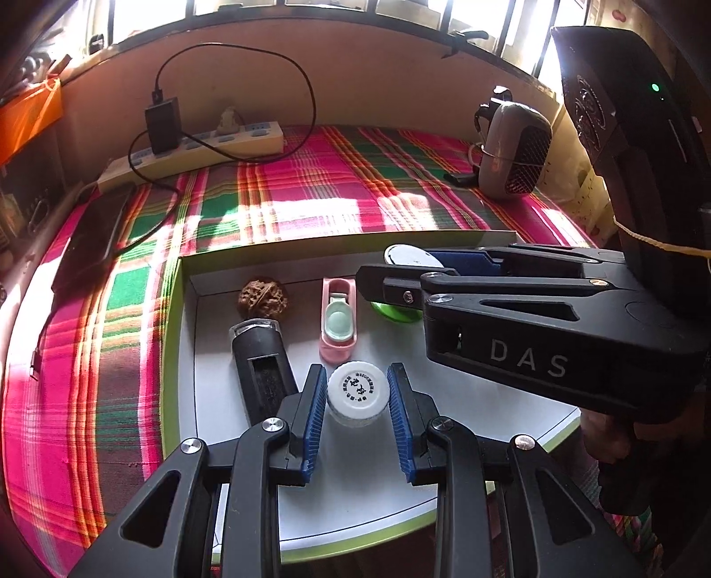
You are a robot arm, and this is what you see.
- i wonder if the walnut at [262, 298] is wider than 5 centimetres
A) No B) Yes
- A
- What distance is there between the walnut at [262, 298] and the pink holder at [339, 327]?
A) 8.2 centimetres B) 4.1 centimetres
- B
